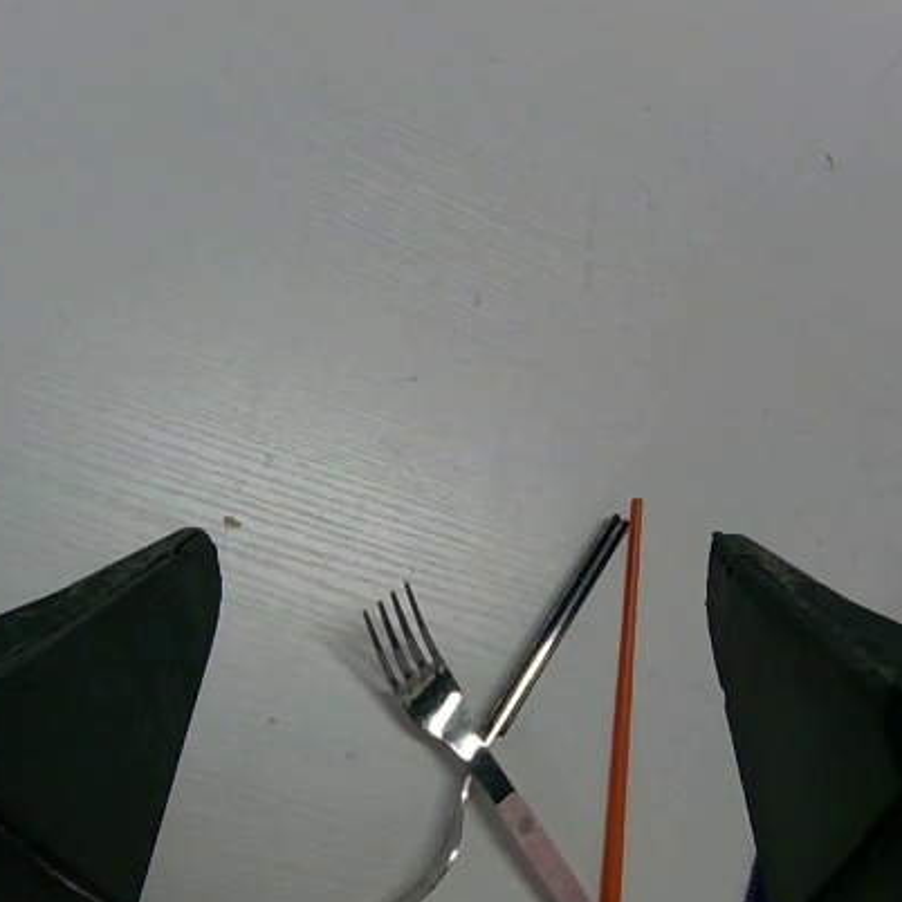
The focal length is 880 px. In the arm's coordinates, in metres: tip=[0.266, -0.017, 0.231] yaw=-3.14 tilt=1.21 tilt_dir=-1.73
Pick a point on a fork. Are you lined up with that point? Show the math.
Fork: pixel (420, 678)
Spot straight below the gripper: (258, 644)
Gap right in the image ≈ 0.064 m
Gap up in the image ≈ -0.012 m
Image right, in the arm's axes = (cos(yaw), sin(yaw)) = (cos(-3.14), sin(-3.14)) = (-1.000, -0.002)
Image up, in the arm's axes = (-sin(yaw), cos(yaw)) = (0.002, -1.000)
Move = gap right × image right + gap up × image up = 0.064 × (-1.000, -0.002) + (-0.012) × (0.002, -1.000) = (-0.064, 0.012) m
New position = tip + move = (0.266, -0.017) + (-0.064, 0.012) = (0.202, -0.005) m
Length of the move = √((-0.064)² + 0.012²) = 0.065 m
Lined up (within 0.02 m)? 0.065 ≥ 0.02, so no
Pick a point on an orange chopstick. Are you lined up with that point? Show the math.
Orange chopstick: pixel (613, 858)
Spot straight below the gripper: (258, 644)
Gap right in the image ≈ 0.154 m
Gap up in the image ≈ -0.084 m
Image right, in the arm's axes = (cos(yaw), sin(yaw)) = (cos(-3.14), sin(-3.14)) = (-1.000, -0.002)
Image up, in the arm's axes = (-sin(yaw), cos(yaw)) = (0.002, -1.000)
Move = gap right × image right + gap up × image up = 0.154 × (-1.000, -0.002) + (-0.084) × (0.002, -1.000) = (-0.154, 0.084) m
New position = tip + move = (0.266, -0.017) + (-0.154, 0.084) = (0.112, 0.067) m
Length of the move = √((-0.154)² + 0.084²) = 0.175 m
Lined up (within 0.02 m)? 0.175 ≥ 0.02, so no
